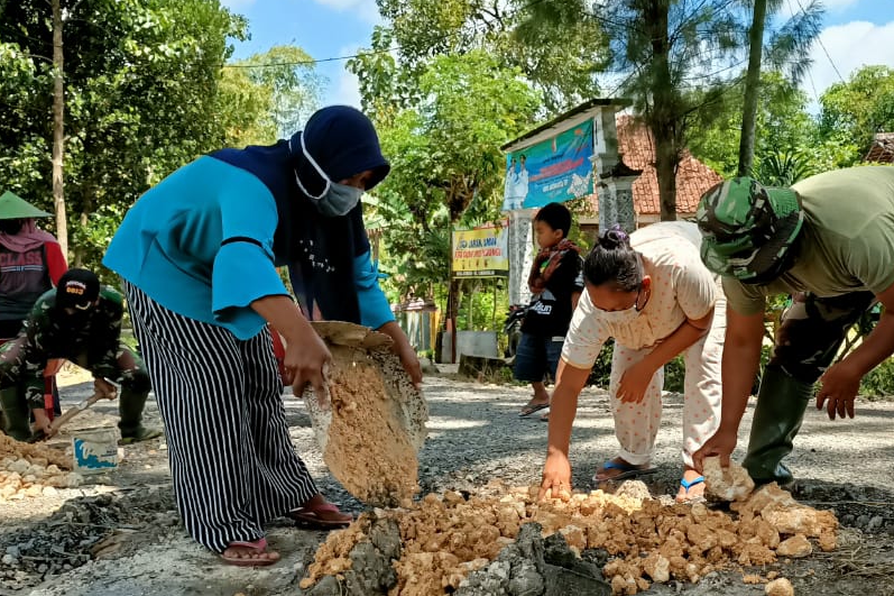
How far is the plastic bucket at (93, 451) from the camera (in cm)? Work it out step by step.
Opposite edges: (72, 450), (119, 450)
Actual size ≈ 24.8 cm
Size in pixels = 119 - 72 = 47 px
Focal length ≈ 1020 px
Distance from the camera = focal length × actual size / size in pixels = 1020 × 24.8 / 47 = 538.2 cm
